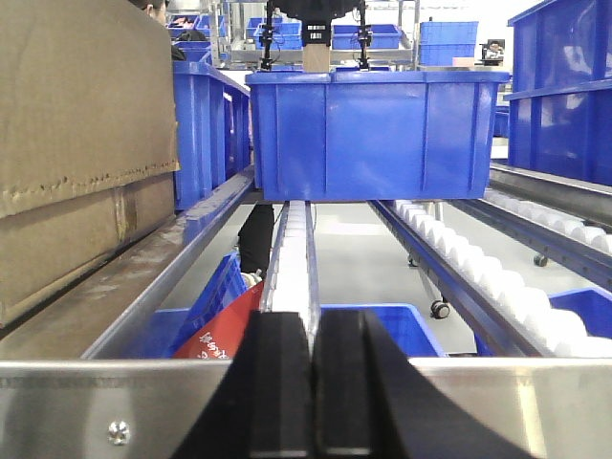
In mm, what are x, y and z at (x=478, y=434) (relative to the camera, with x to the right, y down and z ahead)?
(25, 32, 68)

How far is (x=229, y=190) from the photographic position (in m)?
0.671

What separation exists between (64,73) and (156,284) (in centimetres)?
14.2

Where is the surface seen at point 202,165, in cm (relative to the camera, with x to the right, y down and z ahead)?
(-13.6, -6.2, 62.0)

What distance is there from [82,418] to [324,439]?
140 mm

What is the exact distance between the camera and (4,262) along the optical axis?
0.817 feet

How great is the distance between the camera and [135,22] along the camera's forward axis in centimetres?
39.5

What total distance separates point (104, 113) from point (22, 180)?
10.3cm

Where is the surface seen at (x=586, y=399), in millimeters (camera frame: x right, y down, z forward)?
(106, 70, 178)

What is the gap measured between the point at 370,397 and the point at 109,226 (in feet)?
1.071

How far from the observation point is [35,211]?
0.893 ft

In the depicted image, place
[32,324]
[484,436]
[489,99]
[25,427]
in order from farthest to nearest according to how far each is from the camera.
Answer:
[489,99]
[32,324]
[25,427]
[484,436]

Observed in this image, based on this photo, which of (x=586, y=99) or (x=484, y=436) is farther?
(x=586, y=99)

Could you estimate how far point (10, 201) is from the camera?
0.243 m

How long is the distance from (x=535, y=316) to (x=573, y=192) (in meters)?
0.452

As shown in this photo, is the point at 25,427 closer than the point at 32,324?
Yes

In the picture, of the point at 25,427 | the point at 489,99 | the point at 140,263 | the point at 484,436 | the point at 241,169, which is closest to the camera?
the point at 484,436

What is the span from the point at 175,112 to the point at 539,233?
447 mm

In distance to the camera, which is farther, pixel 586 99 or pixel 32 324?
pixel 586 99

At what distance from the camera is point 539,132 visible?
2.968 ft

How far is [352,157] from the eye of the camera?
0.660 meters

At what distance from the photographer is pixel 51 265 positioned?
0.292m

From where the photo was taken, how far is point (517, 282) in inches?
13.16
